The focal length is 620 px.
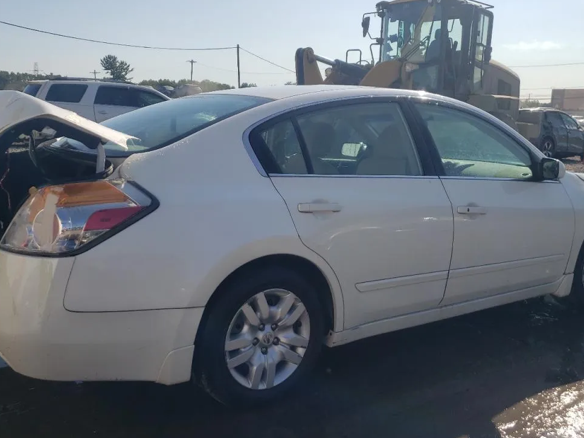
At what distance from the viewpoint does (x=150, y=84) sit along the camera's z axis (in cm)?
4432

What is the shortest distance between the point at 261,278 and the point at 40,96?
497 inches

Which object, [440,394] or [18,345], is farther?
[440,394]

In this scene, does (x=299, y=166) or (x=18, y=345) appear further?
(x=299, y=166)

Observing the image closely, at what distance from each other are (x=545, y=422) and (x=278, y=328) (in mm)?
1476

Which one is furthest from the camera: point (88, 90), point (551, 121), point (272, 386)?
point (551, 121)

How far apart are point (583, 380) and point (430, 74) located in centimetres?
1073

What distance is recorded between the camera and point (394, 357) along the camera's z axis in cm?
403

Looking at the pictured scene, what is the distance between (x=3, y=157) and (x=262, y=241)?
156cm

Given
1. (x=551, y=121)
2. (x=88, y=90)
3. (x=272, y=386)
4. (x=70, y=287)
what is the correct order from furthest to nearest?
(x=551, y=121) > (x=88, y=90) > (x=272, y=386) > (x=70, y=287)

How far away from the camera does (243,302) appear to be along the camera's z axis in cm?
304

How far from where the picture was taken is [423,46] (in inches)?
535

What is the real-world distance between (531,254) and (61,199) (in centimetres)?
315

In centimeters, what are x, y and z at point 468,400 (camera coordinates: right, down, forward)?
(98, 101, 344)

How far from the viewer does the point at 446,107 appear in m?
4.19

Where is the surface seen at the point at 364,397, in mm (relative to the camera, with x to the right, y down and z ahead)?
(403, 994, 3442)

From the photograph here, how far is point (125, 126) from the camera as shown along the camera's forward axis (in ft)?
12.3

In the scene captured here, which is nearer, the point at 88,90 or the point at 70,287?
the point at 70,287

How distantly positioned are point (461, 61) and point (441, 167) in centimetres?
1064

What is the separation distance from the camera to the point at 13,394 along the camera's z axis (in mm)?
3330

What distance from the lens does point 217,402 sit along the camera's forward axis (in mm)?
3272

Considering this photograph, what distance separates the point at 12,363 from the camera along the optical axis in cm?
278

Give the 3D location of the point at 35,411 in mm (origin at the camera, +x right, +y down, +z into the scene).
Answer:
(-1303, 980, 3145)
